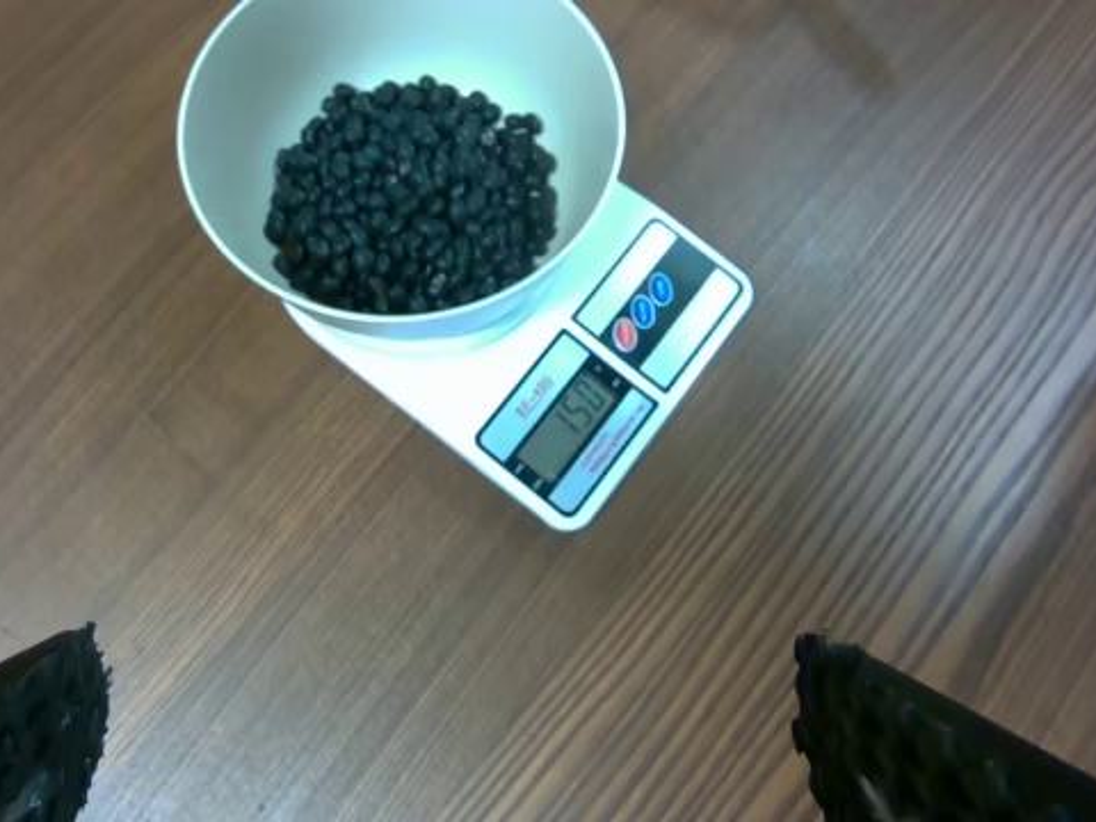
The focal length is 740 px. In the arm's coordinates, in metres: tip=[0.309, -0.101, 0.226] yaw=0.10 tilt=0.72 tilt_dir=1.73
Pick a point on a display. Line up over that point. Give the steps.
Display: at (587, 400)
Where the gripper would land: (488, 631)
Offset right in the picture ≈ 0.045 m
Offset up in the picture ≈ 0.100 m
Picture right, in the arm's axes = (cos(yaw), sin(yaw)) = (cos(0.10), sin(0.10)) = (0.995, 0.100)
Picture up, in the arm's axes = (-sin(yaw), cos(yaw)) = (-0.100, 0.995)
Move = offset right × picture right + offset up × picture up = 0.045 × (0.995, 0.100) + 0.100 × (-0.100, 0.995) = (0.035, 0.104) m
Goal = tip + move = (0.309, -0.101) + (0.035, 0.104) = (0.344, 0.003) m
Length of the move = √(0.035² + 0.104²) = 0.110 m
Lined up before the move (within 0.02 m)? 0.110 ≥ 0.02, so no
